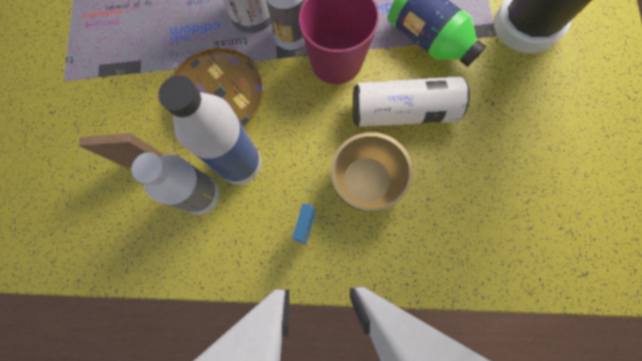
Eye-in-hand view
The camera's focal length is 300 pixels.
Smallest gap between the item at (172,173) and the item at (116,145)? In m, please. about 0.038 meters
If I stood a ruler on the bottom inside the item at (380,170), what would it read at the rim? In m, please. about 0.040 meters
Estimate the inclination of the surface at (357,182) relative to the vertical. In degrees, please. about 90°
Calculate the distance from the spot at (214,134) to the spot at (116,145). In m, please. about 0.150 meters
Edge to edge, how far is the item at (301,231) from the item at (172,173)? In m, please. about 0.118 meters
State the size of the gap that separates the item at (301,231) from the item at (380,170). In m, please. about 0.032 meters
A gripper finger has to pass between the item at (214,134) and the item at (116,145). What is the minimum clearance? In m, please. about 0.072 meters
